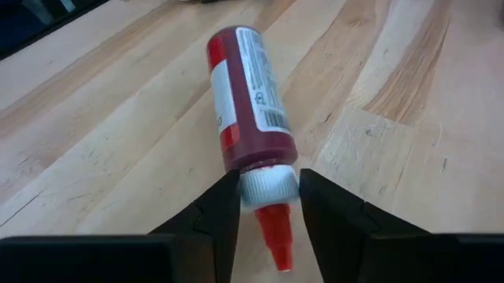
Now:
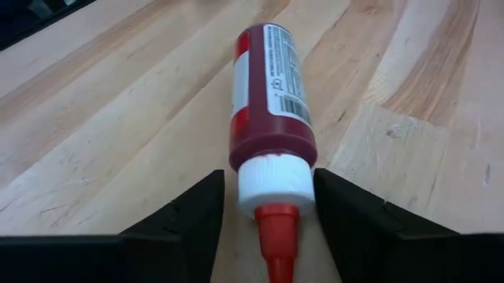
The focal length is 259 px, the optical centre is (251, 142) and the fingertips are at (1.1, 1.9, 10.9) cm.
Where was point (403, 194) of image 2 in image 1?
[375, 184]
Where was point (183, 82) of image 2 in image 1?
[190, 84]
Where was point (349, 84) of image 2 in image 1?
[334, 89]
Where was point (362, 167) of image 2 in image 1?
[344, 161]
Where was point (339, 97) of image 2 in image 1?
[326, 101]
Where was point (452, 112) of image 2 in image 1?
[420, 114]
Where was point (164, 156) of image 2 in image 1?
[174, 152]
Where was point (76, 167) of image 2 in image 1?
[97, 160]
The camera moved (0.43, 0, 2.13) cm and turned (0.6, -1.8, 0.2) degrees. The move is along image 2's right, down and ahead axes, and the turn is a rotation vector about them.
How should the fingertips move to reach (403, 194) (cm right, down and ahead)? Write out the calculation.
Same point in image 1: (375, 184)
Lens distortion: small
With the camera's turn undone = (375, 184) rotated by (-0.6, 1.8, -0.2) degrees = (386, 187)
Disparity in x = 386 - 403 = -17 px
Pixels from centre = 386 - 251 = 135 px
Depth = (focal length * move right - pixels from centre * move ahead) / disparity = (259 * 0.43 - 135 * 2.13) / (-17) = (111.37 - 287.55) / (-17) = -176.18 / (-17) = 10.4 cm
Right of the camera = (x - centre x) * depth / focal length = (403 - 251) * 10.4 / 259 = 6.1 cm
Down from the camera = (y - centre y) * depth / focal length = (194 - 142) * 10.4 / 259 = 2.1 cm
From the fingertips = (right, down, depth) - fingertips = (6.1, 2.1, 10.4) - (1.1, 1.9, 10.9) = (5.0, 0.2, -0.5) cm
Between the fingers? no
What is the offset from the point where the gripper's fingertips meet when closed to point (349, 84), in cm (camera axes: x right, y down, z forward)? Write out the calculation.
Same point in image 1: (334, 89)
Lens distortion: small
With the camera's turn undone = (334, 89) rotated by (-0.6, 1.8, -0.2) degrees = (343, 91)
Disparity in y = 91 - 84 = 7 px, too small to triangulate
Depth by eye: about 14.9 cm
Right of the camera = (x - centre x) * depth / focal length = (349 - 251) * 14.9 / 259 = 5.6 cm
Down from the camera = (y - centre y) * depth / focal length = (84 - 142) * 14.9 / 259 = -3.3 cm
From the fingertips = (right, down, depth) - fingertips = (5.6, -3.3, 14.9) - (1.1, 1.9, 10.9) = (4.5, -5.2, 4.0) cm
Between the fingers? no
